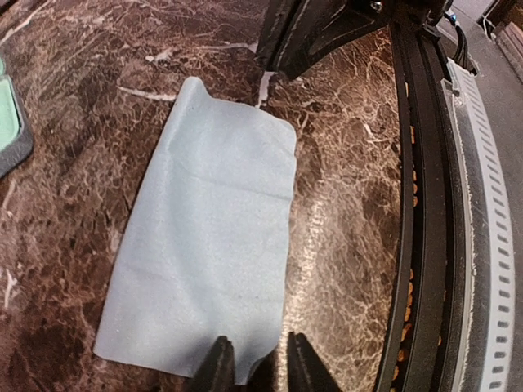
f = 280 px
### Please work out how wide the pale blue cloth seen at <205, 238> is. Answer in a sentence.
The true width of the pale blue cloth seen at <205, 238> is 71 millimeters.

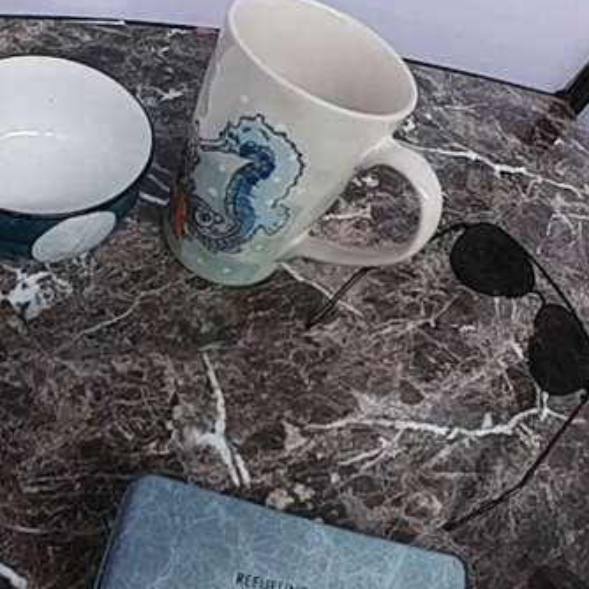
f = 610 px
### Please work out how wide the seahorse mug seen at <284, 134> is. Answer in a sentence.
The true width of the seahorse mug seen at <284, 134> is 116 millimeters.

